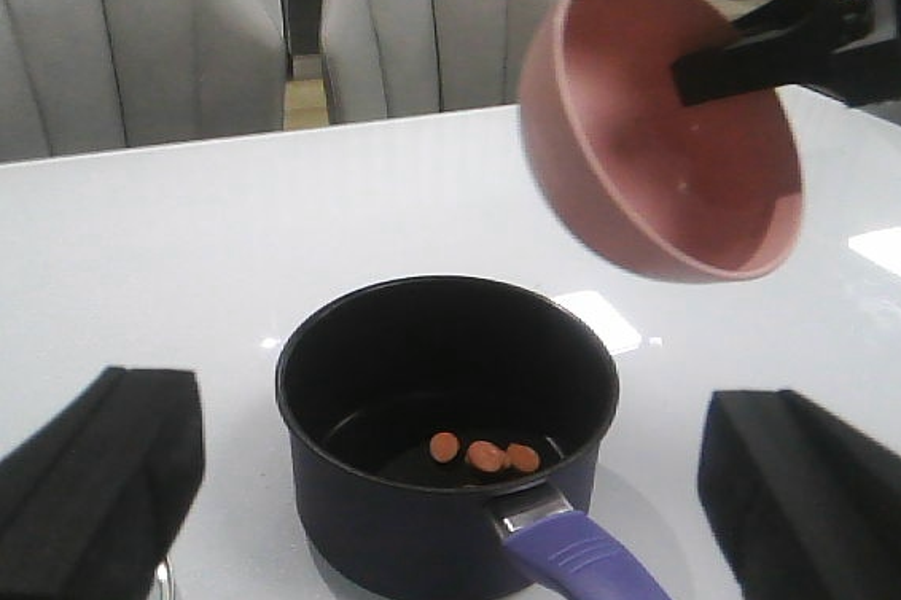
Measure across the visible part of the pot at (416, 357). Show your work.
Actual size ≈ 14.1 cm
Edge pixels: (321, 554), (596, 456)
Size in pixels = √((596 − 321)² + (554 − 456)²) = 292 px
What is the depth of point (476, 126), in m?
0.888
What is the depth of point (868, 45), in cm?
27.3
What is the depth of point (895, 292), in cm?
61.9
